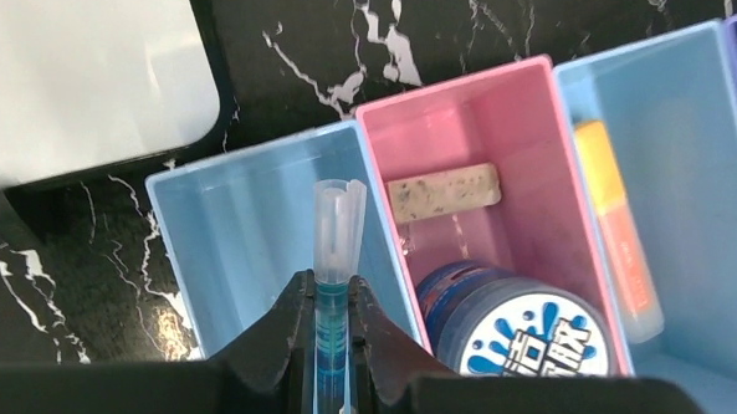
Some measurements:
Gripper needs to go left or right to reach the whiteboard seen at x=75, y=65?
left
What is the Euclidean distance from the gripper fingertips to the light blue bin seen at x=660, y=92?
7.0 inches
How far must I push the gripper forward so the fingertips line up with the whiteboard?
2.6 inches
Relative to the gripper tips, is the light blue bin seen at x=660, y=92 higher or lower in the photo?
higher
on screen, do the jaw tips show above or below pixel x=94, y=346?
above
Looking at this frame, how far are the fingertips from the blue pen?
1.2 inches
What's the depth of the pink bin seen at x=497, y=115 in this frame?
8.4 inches
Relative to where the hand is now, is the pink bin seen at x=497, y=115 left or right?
right
